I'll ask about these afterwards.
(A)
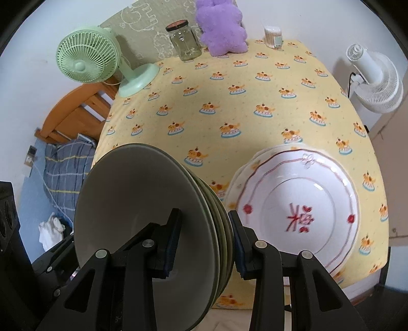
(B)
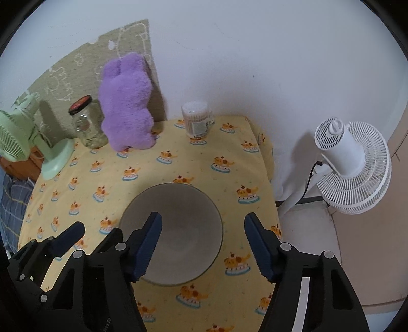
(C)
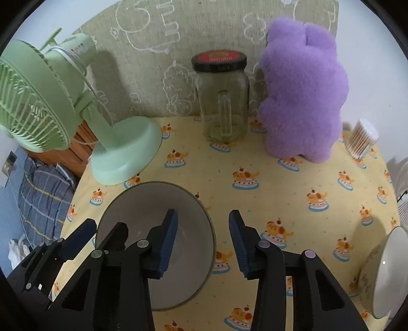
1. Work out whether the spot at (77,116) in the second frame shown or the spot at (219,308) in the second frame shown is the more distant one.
the spot at (77,116) in the second frame shown
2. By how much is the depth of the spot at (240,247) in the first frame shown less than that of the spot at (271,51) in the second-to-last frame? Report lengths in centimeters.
17.1 cm
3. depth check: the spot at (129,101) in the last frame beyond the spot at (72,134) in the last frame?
yep
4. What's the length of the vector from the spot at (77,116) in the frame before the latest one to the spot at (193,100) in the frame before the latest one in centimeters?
29.9 cm
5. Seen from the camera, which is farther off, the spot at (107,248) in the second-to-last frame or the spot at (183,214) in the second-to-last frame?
the spot at (183,214) in the second-to-last frame
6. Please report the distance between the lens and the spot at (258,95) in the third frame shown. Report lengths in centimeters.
25.5 cm
